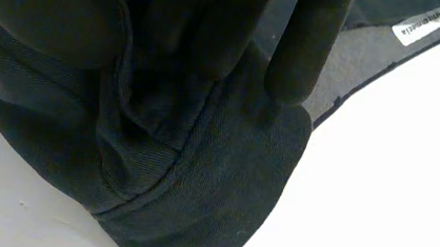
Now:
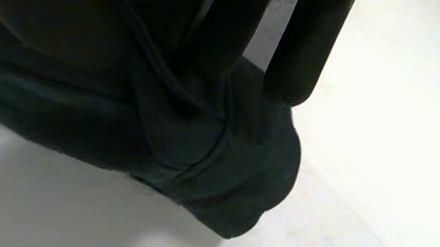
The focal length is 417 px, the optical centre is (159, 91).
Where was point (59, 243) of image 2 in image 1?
hidden
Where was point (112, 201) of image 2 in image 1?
hidden
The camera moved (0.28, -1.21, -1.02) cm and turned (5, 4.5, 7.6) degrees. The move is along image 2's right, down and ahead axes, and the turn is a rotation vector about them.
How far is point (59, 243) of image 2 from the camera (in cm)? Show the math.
Match in image 1: hidden, so can't triangulate
Estimated depth ≈ 16.0 cm
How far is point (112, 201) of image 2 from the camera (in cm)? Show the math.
Match in image 1: hidden, so can't triangulate
Estimated depth ≈ 18.0 cm
